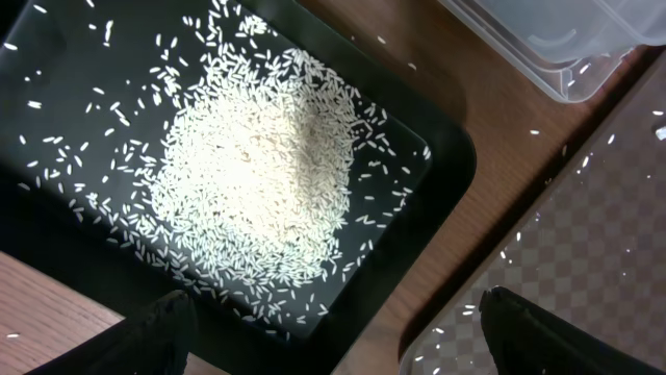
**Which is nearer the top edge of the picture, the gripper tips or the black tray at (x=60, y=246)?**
the black tray at (x=60, y=246)

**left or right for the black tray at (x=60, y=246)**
left

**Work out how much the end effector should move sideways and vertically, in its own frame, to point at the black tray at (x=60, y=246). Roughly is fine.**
159 mm left and 43 mm down

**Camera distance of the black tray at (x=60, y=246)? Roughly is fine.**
193 mm

